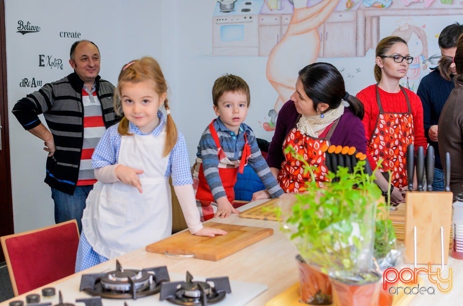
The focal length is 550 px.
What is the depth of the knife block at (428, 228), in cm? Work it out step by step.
Opposite edges: (428, 191), (426, 264)
True size: about 20.4 cm
Apparent size = sqrt((428 - 426)^2 + (264 - 191)^2) = 73 px
Distance from the camera = focal length * true size / apparent size = 550 * 20.4 / 73 = 153.7 cm
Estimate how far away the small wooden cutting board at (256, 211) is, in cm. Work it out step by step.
Opposite edges: (239, 213), (277, 213)
True size: about 15.1 cm
Apparent size = 277 - 239 = 38 px
Distance from the camera = focal length * true size / apparent size = 550 * 15.1 / 38 = 218.6 cm
